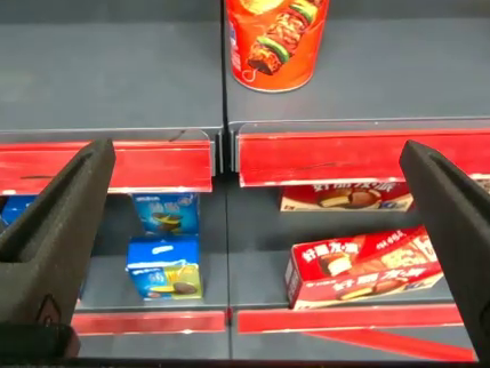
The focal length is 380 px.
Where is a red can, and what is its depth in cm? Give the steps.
Location: (275, 14)
Edge pixels: (229, 24), (323, 24)
Size in the image = 323 - 229 = 94 px
Actual size ≈ 6.6 cm
Distance from the camera = focal length · actual size / size in the image = 380 · 6.6 / 94 = 26.7 cm
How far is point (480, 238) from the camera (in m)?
0.084
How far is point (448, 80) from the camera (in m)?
0.301
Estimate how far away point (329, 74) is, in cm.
30.8
